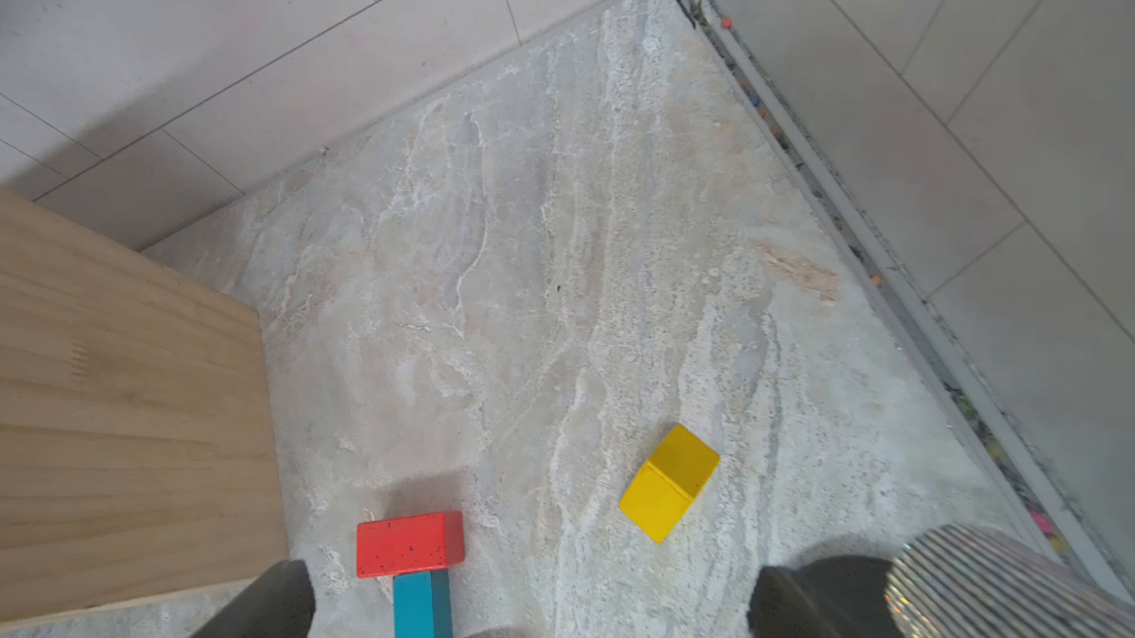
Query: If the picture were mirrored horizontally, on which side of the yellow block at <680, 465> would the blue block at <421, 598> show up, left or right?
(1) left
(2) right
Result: 2
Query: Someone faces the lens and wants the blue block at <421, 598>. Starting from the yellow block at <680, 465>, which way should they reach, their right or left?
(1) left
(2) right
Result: 2
